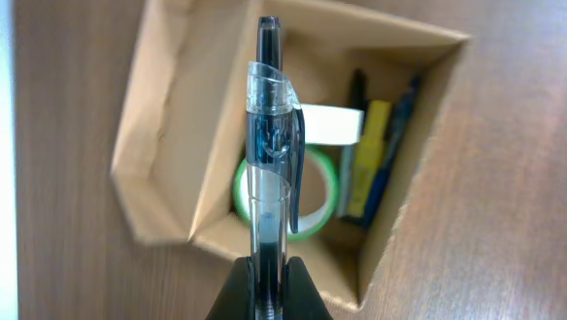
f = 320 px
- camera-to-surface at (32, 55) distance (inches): 14.8
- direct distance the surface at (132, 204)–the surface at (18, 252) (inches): 10.7
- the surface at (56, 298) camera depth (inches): 16.3
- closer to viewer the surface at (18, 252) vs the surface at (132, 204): surface at (132, 204)
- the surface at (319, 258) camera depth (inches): 11.0
